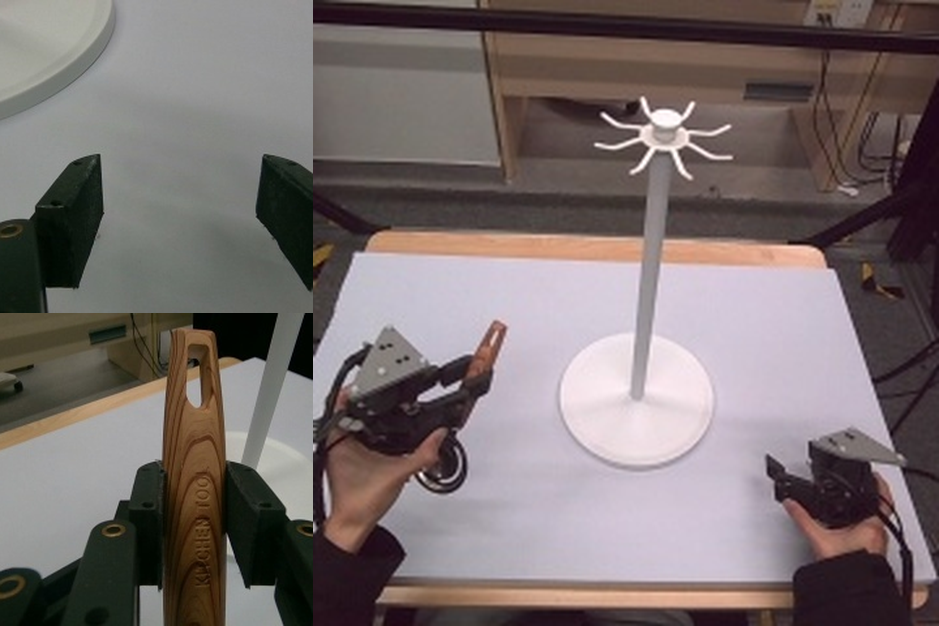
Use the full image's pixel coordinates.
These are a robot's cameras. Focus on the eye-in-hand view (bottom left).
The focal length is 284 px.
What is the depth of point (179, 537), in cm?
9.4
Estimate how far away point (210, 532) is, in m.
0.09
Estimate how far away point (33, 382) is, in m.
2.01
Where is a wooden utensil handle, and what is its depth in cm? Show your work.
Pixel: (192, 463)
Endpoints: (167, 477), (224, 477)
Size in the image = 224 - 167 = 57 px
Real size: about 2.0 cm
Distance from the camera = focal length * real size / size in the image = 284 * 2.0 / 57 = 10.0 cm
